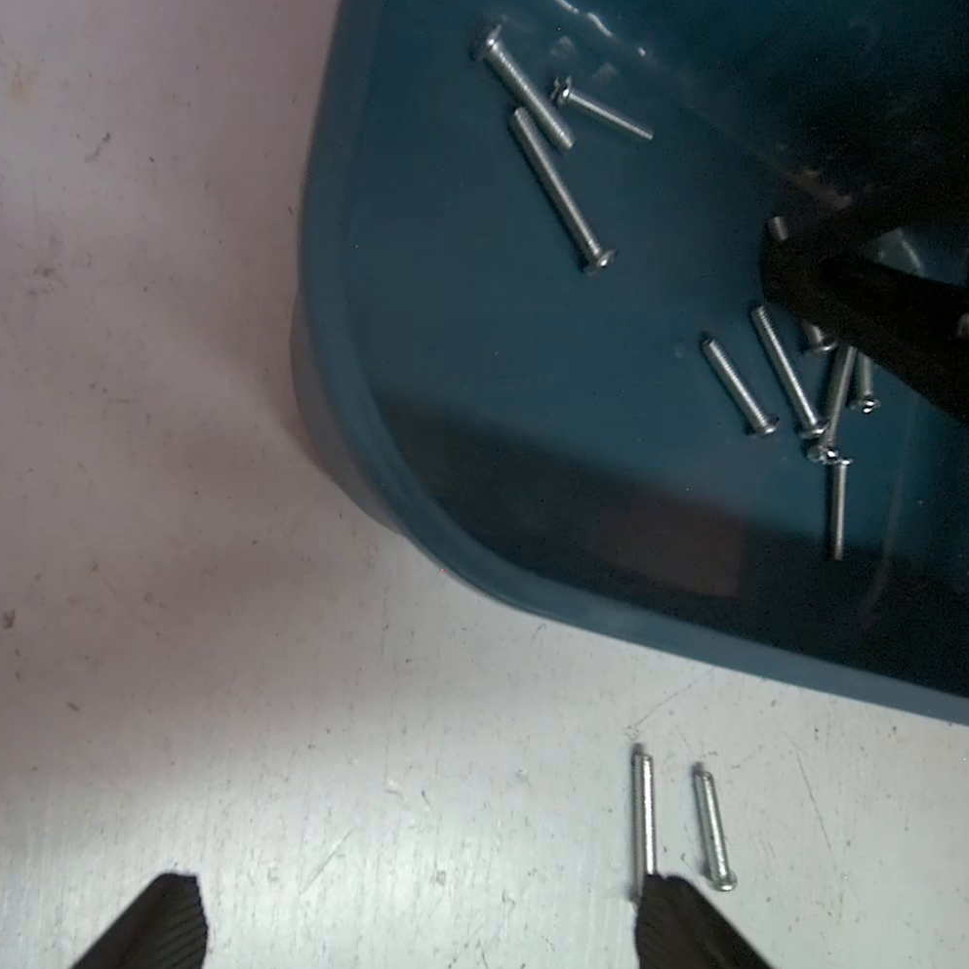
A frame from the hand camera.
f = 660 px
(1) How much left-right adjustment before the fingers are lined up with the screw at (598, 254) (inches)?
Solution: 1.9 right
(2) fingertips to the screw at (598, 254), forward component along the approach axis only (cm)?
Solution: 12.5
